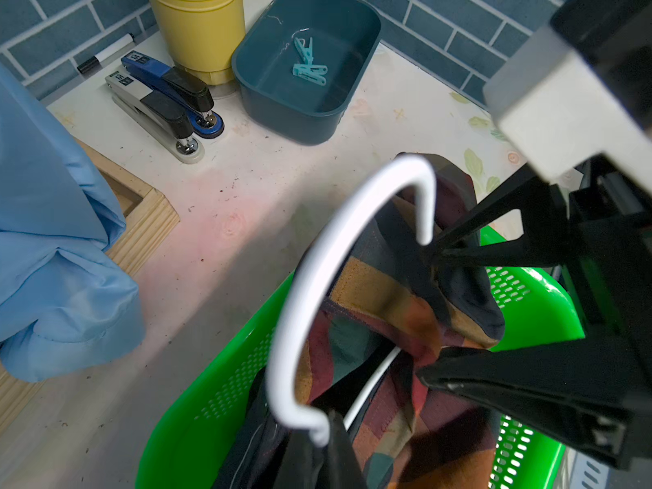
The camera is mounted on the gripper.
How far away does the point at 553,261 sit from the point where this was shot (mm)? about 154 millimeters
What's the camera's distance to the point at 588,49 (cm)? about 7.0 centimeters
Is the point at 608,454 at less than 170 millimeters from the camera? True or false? true
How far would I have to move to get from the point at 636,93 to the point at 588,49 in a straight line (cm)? about 1.4 centimeters
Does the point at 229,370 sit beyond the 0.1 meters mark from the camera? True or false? true
